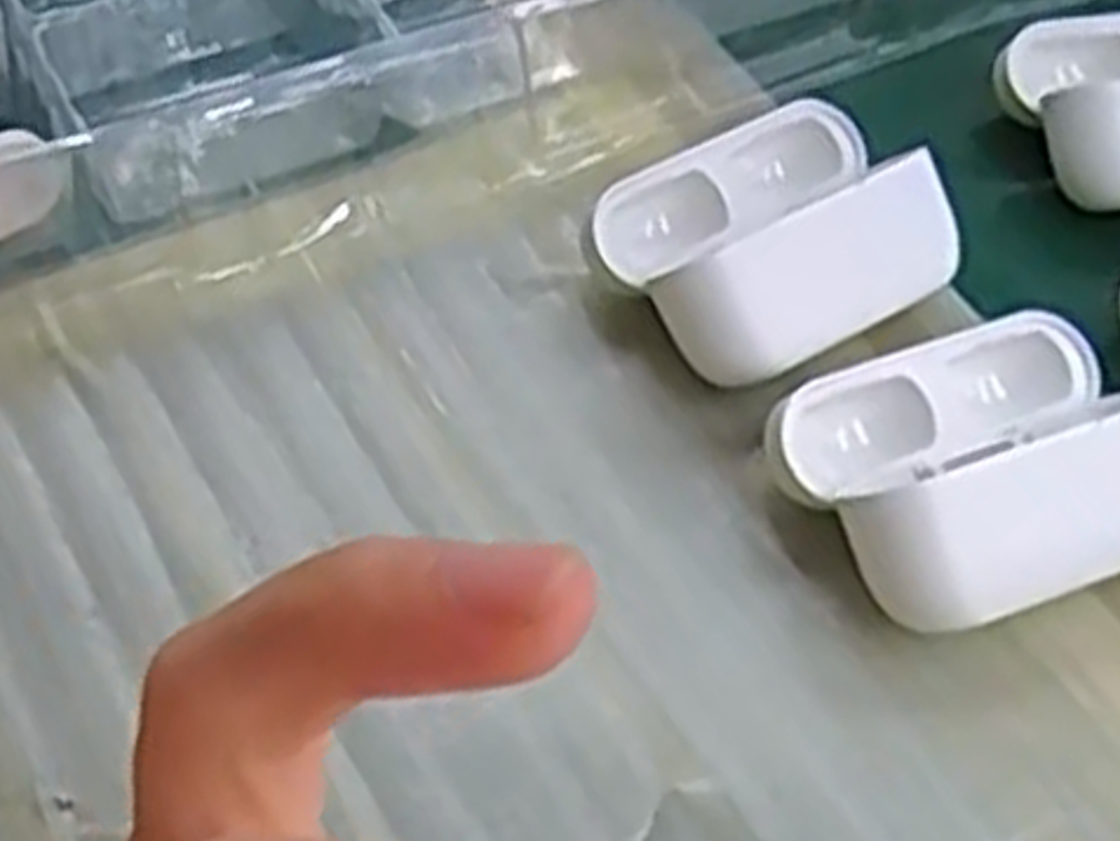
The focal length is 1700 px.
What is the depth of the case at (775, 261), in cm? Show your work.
Opposite edges: (637, 294), (927, 149)
True span: about 6.5 cm
Apparent span = sqrt((927 - 637)^2 + (294 - 149)^2) = 324 px
Distance = focal length * true span / apparent span = 1700 * 6.5 / 324 = 34.1 cm
